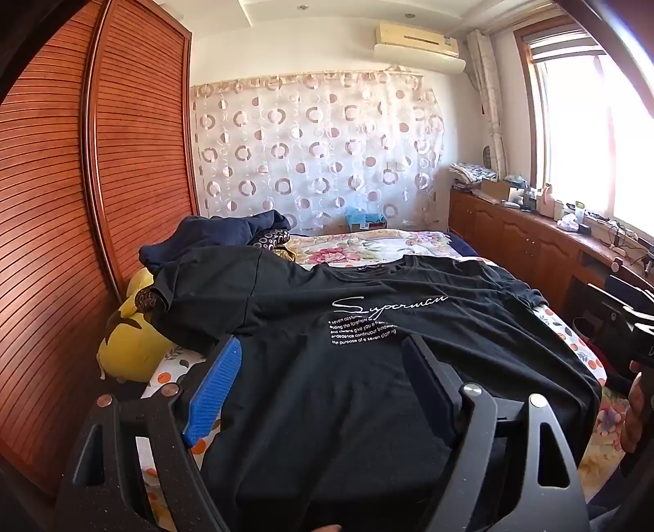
measured distance the black cotton T-shirt seen at <367, 369> to pixel <147, 462>: 28.1 centimeters
measured distance pixel <223, 208> to pixel <512, 266>: 241.3 centimeters
measured distance pixel <413, 292> to pixel <469, 266>: 19.7 centimeters
measured distance pixel <378, 88> to pixel <451, 156>: 92.6 centimeters
the black cotton T-shirt seen at <367, 369> depth value: 30.1 centimeters
